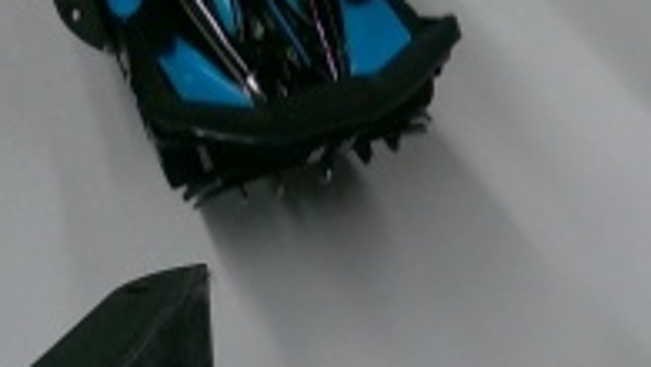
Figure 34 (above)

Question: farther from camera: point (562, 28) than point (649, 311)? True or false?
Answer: True.

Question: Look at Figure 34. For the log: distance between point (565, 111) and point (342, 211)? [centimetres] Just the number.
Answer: 7.9

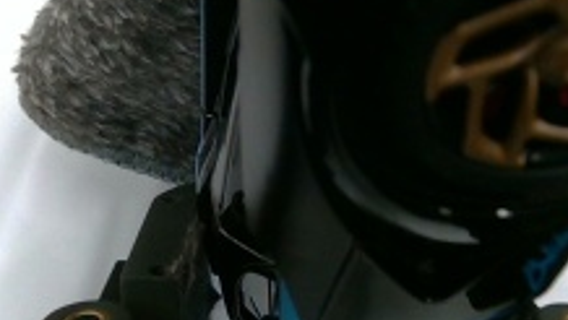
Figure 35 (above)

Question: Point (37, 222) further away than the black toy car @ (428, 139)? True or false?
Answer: True.

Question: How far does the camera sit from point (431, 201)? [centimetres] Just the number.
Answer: 5.2

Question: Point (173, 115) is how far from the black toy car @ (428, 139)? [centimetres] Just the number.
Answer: 10.1

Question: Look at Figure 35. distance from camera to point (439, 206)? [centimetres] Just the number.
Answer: 5.2

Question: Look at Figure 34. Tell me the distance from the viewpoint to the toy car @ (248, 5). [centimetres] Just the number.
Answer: 17.1

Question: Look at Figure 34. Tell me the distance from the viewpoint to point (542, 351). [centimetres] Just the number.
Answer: 16.3

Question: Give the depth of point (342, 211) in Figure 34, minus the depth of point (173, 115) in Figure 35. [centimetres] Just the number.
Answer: 5.8

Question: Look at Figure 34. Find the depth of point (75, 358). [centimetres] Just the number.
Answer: 7.5

